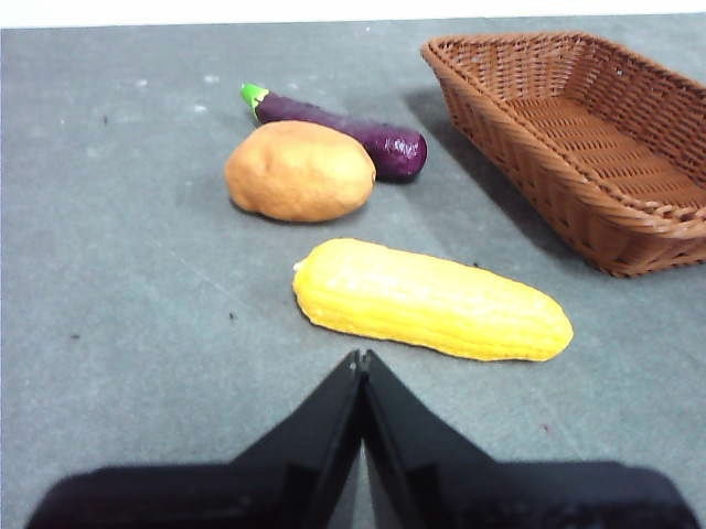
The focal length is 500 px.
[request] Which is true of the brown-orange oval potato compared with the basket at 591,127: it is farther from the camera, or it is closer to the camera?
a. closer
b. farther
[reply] a
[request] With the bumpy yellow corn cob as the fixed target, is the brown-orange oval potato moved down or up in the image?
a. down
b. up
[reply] a
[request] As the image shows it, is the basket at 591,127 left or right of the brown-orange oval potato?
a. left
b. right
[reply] b
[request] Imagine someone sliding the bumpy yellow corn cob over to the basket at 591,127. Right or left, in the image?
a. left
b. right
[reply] b
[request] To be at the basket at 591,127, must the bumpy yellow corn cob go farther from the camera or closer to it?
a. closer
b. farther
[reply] b
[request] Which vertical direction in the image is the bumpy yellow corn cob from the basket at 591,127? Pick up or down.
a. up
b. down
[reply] b
